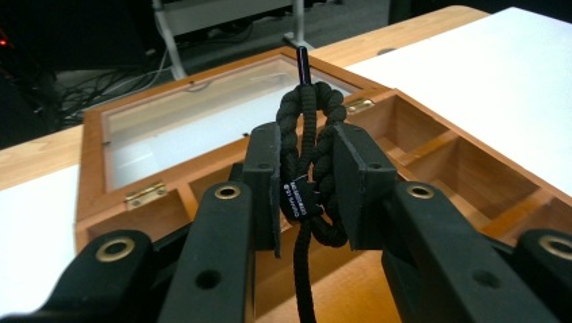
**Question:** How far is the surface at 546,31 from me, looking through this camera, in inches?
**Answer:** Somewhere near 16.9 inches.

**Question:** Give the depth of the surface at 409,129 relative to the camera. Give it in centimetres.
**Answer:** Around 25.2 centimetres.

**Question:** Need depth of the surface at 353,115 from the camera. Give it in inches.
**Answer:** Close to 9.4 inches.

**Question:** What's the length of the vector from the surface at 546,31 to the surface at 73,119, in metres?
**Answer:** Roughly 1.799 metres.

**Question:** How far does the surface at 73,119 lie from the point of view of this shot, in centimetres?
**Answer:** It's roughly 147.8 centimetres from the lens.

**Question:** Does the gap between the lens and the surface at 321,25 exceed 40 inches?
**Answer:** yes

